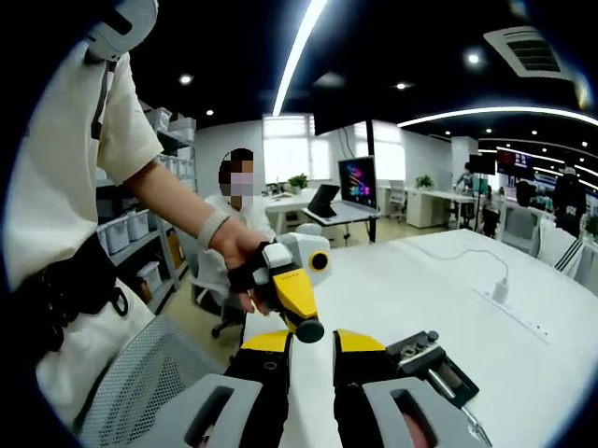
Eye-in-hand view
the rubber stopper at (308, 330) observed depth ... 0.1 metres
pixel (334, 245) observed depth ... 2.9 metres
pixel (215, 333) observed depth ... 1.1 metres
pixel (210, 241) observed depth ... 0.3 metres
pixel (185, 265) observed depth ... 2.0 metres
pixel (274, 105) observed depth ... 3.4 metres
